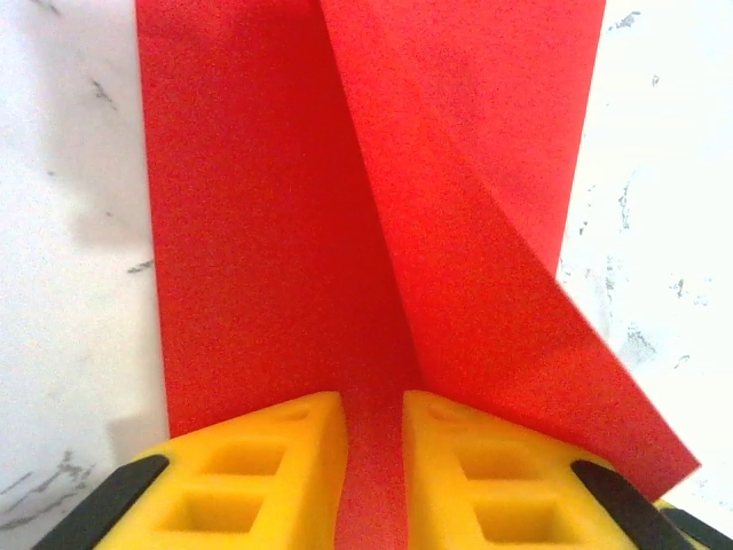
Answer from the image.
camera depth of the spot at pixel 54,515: 0.066 metres
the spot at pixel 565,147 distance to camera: 0.109 metres
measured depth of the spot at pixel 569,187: 0.114 metres
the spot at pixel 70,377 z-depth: 0.062 metres
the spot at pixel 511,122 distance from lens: 0.096 metres
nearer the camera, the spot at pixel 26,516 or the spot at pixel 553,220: the spot at pixel 26,516
